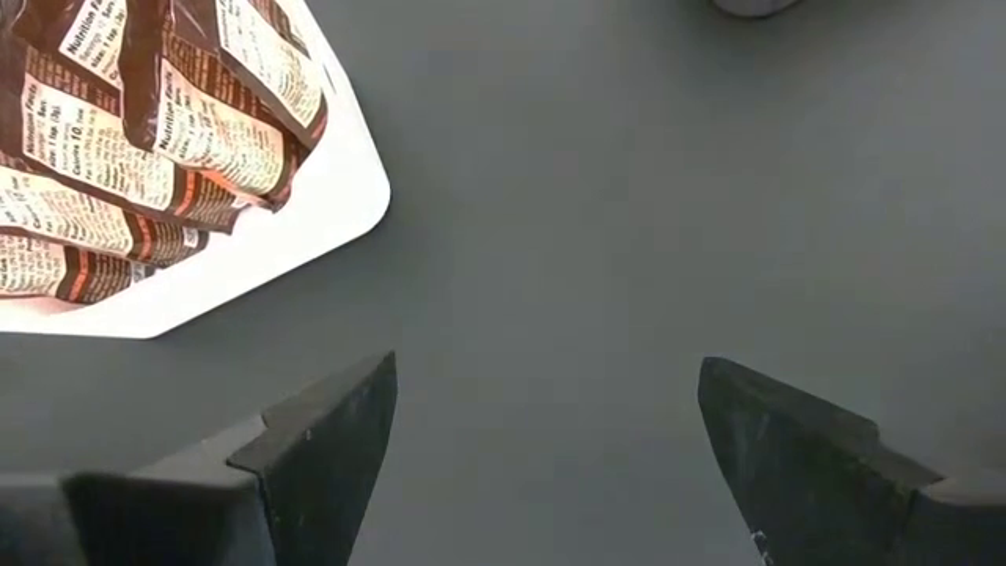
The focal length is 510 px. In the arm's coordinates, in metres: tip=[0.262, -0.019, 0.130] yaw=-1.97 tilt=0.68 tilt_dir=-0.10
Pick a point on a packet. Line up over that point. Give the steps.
Packet: at (47, 269)
Spot straight below the gripper: (596, 406)
Error right in the image ≈ -0.241 m
Error up in the image ≈ 0.059 m
Image right, in the arm's axes = (cos(yaw), sin(yaw)) = (cos(-1.97), sin(-1.97)) = (-0.389, -0.921)
Image up, in the arm's axes = (-sin(yaw), cos(yaw)) = (0.921, -0.389)
Move = error right × image right + error up × image up = -0.241 × (-0.389, -0.921) + 0.059 × (0.921, -0.389) = (0.148, 0.199) m
Goal = tip + move = (0.262, -0.019) + (0.148, 0.199) = (0.410, 0.180) m
Length of the move = √(0.148² + 0.199²) = 0.248 m
Lined up to begin with (within 0.02 m)? 0.248 ≥ 0.02, so no
